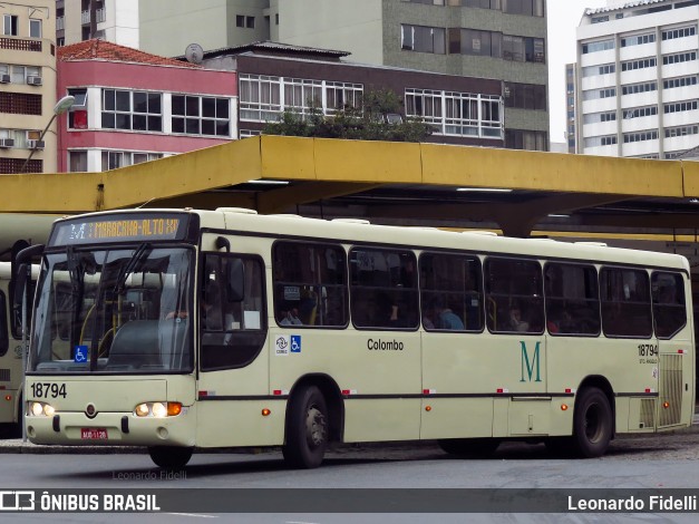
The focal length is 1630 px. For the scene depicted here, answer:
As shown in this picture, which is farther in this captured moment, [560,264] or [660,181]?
[660,181]

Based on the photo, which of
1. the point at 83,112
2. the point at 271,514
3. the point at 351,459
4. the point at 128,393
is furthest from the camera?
the point at 83,112

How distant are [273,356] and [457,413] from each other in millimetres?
3581

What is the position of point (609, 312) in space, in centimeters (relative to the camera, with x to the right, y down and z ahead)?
(364, 71, 2286)

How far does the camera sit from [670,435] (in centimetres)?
2943

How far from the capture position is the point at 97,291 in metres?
16.6

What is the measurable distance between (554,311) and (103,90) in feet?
180

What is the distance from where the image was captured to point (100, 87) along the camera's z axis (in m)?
73.9

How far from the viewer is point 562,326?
72.0ft

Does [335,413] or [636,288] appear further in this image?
[636,288]

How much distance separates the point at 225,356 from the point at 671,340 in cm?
958

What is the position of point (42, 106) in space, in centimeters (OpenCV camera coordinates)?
(-1436, -728, 7642)

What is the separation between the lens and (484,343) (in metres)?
20.5

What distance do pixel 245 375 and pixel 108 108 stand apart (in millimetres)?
59109

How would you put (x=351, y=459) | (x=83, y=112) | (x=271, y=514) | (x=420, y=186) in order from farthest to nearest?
(x=83, y=112) > (x=420, y=186) > (x=351, y=459) > (x=271, y=514)

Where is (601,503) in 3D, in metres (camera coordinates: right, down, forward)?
(2.10, 2.01, 13.60)

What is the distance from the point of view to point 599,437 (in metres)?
22.4

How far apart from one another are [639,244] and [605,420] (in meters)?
17.9

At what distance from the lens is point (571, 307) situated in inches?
874

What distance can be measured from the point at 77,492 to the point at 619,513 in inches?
199

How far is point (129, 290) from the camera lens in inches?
650

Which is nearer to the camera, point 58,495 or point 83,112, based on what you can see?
point 58,495

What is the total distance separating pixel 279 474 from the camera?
16952 millimetres
